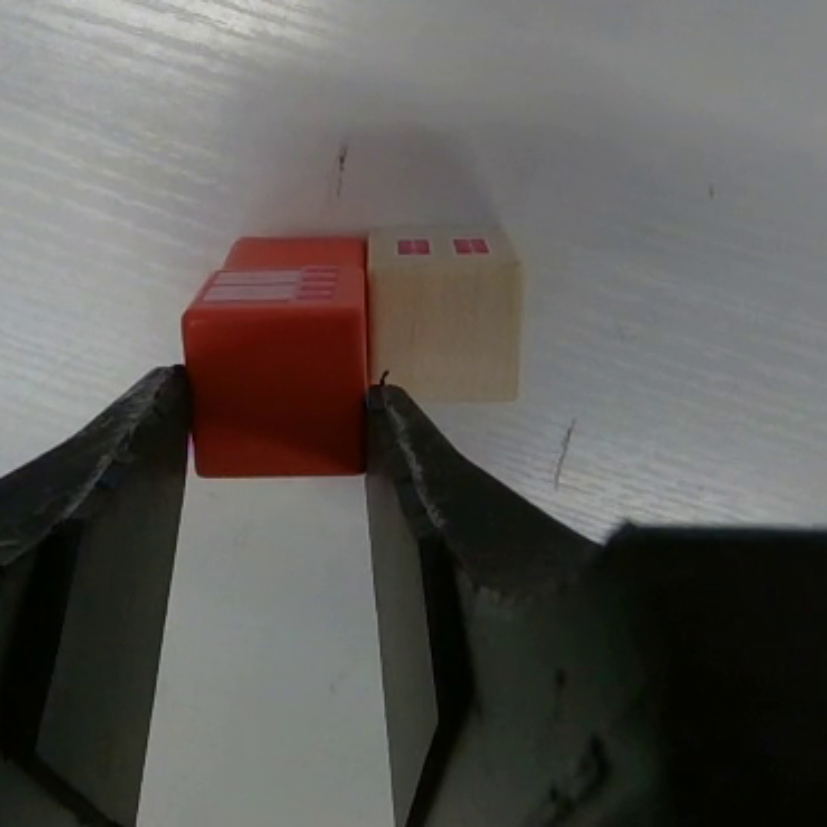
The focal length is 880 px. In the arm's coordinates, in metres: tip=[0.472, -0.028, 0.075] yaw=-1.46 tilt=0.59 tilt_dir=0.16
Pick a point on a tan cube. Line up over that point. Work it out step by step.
Tan cube: at (448, 284)
Where the gripper would land: (275, 397)
Error right in the image ≈ 0.032 m
Error up in the image ≈ 0.013 m
Image right, in the arm's axes = (cos(yaw), sin(yaw)) = (cos(-1.46), sin(-1.46)) = (0.111, -0.994)
Image up, in the arm's axes = (-sin(yaw), cos(yaw)) = (0.994, 0.111)
Move = error right × image right + error up × image up = 0.032 × (0.111, -0.994) + 0.013 × (0.994, 0.111) = (0.016, -0.030) m
Target = tip + move = (0.472, -0.028) + (0.016, -0.030) = (0.488, -0.058) m
Distance to move = √(0.016² + (-0.030)²) = 0.034 m
Lined up before the move (within 0.02 m)? 0.034 ≥ 0.02, so no
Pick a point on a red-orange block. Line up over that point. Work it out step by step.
Red-orange block: at (273, 336)
Where the gripper would land: (275, 397)
Error right in the image ≈ 0.000 m
Error up in the image ≈ 0.011 m
Image right, in the arm's axes = (cos(yaw), sin(yaw)) = (cos(-1.46), sin(-1.46)) = (0.111, -0.994)
Image up, in the arm's axes = (-sin(yaw), cos(yaw)) = (0.994, 0.111)
Move = error right × image right + error up × image up = 0.000 × (0.111, -0.994) + 0.011 × (0.994, 0.111) = (0.011, 0.001) m
Target = tip + move = (0.472, -0.028) + (0.011, 0.001) = (0.483, -0.027) m
Distance to move = √(0.011² + 0.001²) = 0.011 m
Lined up before the move (within 0.02 m)? 0.011 < 0.02, so yes
